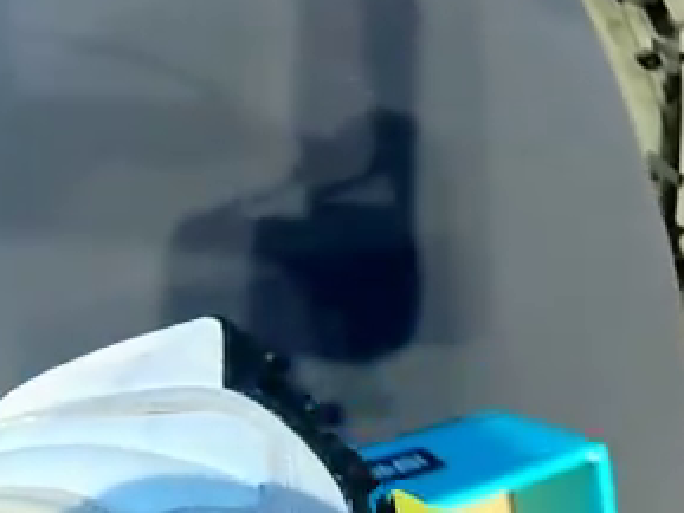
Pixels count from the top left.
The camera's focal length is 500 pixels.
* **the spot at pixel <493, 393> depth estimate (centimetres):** 38.0
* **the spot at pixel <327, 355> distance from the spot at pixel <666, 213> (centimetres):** 140.0
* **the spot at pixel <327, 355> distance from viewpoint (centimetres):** 36.7
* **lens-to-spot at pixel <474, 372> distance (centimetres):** 38.0
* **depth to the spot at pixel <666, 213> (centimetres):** 131.2
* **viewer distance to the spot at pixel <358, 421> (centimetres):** 36.1
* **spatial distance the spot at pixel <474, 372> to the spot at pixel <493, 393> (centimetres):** 2.5
